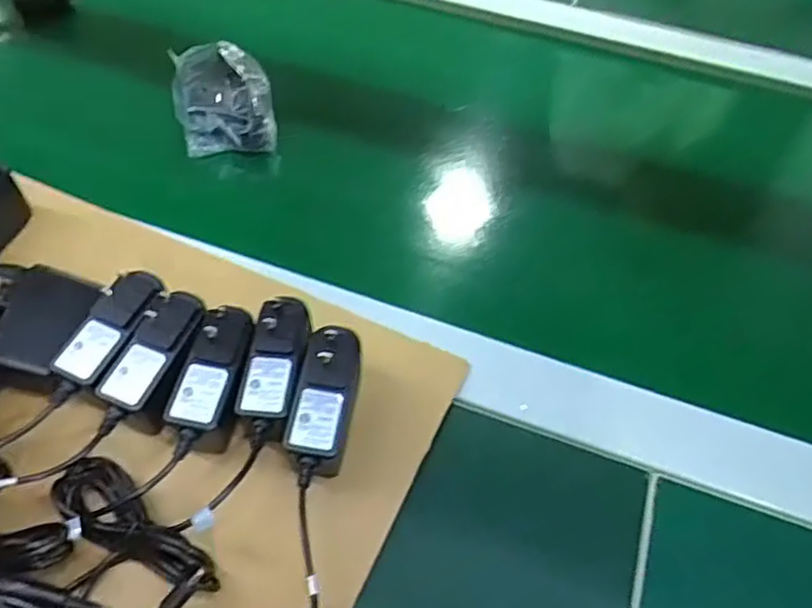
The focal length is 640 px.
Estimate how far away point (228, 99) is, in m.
0.51
